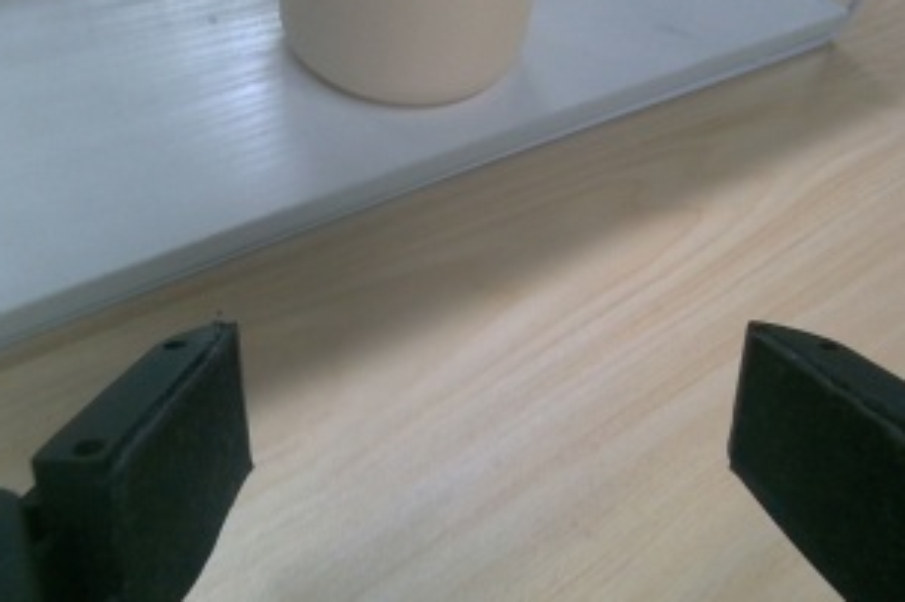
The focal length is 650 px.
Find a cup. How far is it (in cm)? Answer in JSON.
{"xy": [413, 31], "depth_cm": 18.7}
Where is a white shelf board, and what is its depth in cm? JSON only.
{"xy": [19, 185], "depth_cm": 17.6}
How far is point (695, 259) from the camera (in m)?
0.210
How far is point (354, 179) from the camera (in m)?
0.191
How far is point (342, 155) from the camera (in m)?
0.196
